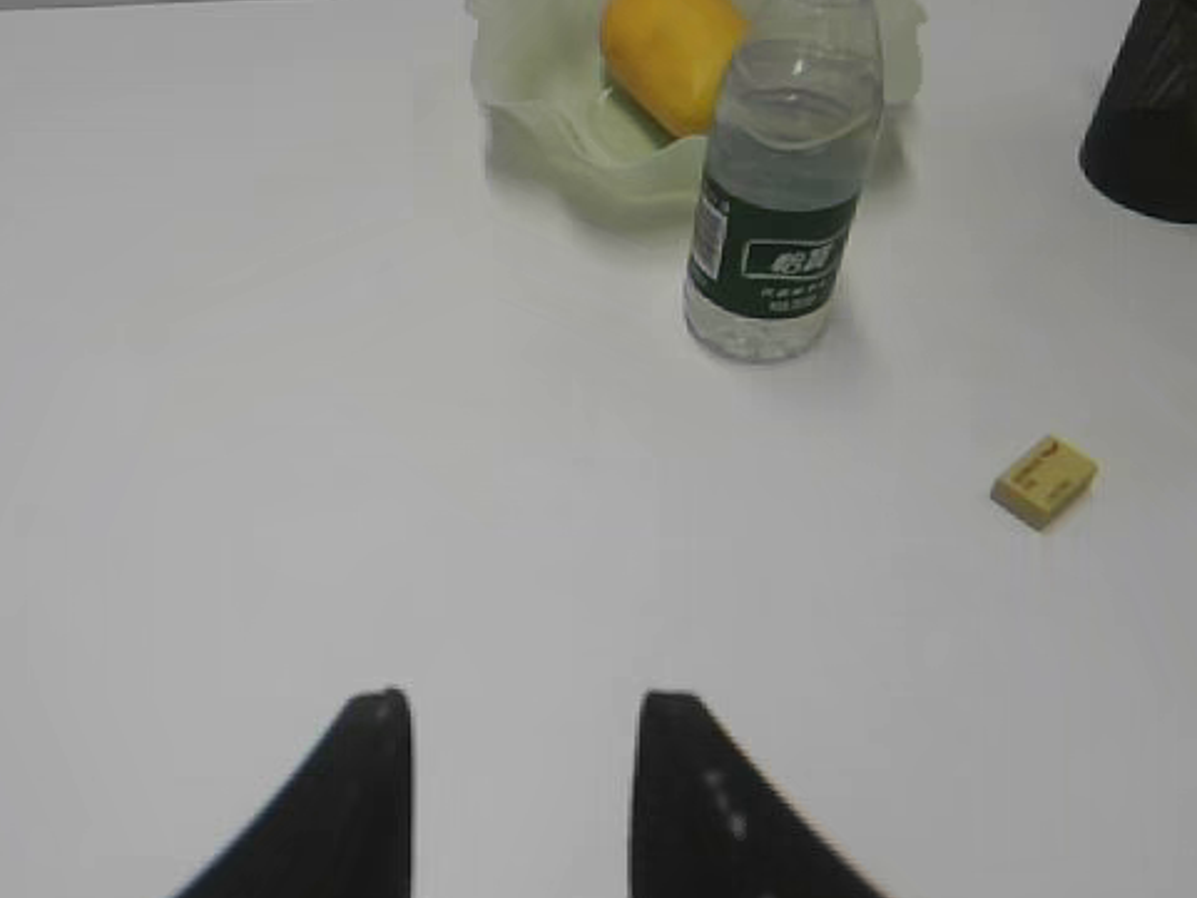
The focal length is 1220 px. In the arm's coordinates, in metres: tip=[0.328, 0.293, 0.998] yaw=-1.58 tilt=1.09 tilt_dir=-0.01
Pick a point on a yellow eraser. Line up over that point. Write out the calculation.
Yellow eraser: pixel (1053, 471)
Going straight down, the gripper lands: below the image
Offset right in the image ≈ 0.196 m
Offset up in the image ≈ 0.235 m
Image right, in the arm's axes = (cos(yaw), sin(yaw)) = (cos(-1.58), sin(-1.58)) = (-0.009, -1.000)
Image up, in the arm's axes = (-sin(yaw), cos(yaw)) = (1.000, -0.009)
Move = offset right × image right + offset up × image up = 0.196 × (-0.009, -1.000) + 0.235 × (1.000, -0.009) = (0.233, -0.198) m
Goal = tip + move = (0.328, 0.293) + (0.233, -0.198) = (0.561, 0.095) m
Length of the move = √(0.233² + (-0.198)²) = 0.306 m
Lined up already (within 0.02 m)? 0.306 ≥ 0.02, so no
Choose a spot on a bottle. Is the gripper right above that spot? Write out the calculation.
Bottle: pixel (800, 110)
Going straight down, the gripper lands: below the image
Offset right in the image ≈ 0.098 m
Offset up in the image ≈ 0.308 m
Image right, in the arm's axes = (cos(yaw), sin(yaw)) = (cos(-1.58), sin(-1.58)) = (-0.009, -1.000)
Image up, in the arm's axes = (-sin(yaw), cos(yaw)) = (1.000, -0.009)
Move = offset right × image right + offset up × image up = 0.098 × (-0.009, -1.000) + 0.308 × (1.000, -0.009) = (0.307, -0.101) m
Goal = tip + move = (0.328, 0.293) + (0.307, -0.101) = (0.635, 0.192) m
Length of the move = √(0.307² + (-0.101)²) = 0.323 m
Lined up (within 0.02 m)? 0.323 ≥ 0.02, so no
